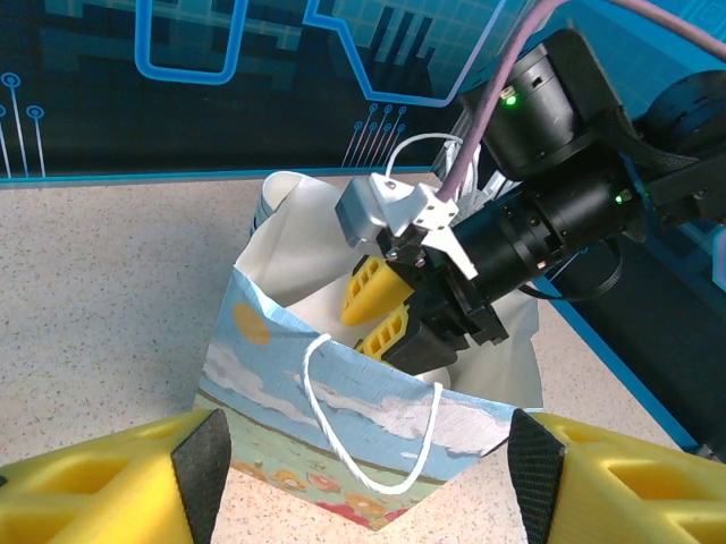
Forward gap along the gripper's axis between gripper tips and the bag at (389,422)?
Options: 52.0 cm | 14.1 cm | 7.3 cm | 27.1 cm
14.1 cm
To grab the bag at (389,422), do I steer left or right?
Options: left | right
right
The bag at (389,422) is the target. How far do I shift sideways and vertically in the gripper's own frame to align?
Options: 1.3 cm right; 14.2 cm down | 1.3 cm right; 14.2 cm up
1.3 cm right; 14.2 cm down
